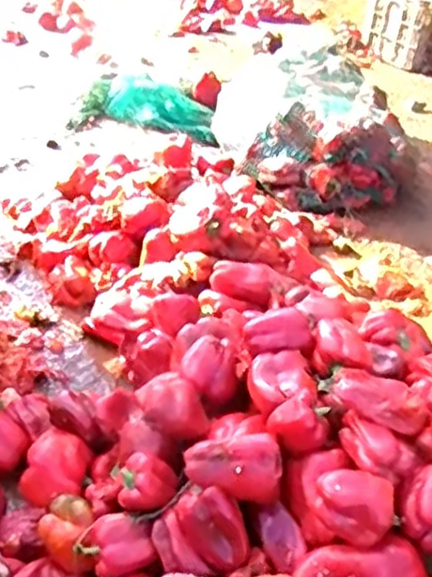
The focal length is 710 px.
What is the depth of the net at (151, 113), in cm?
134.9
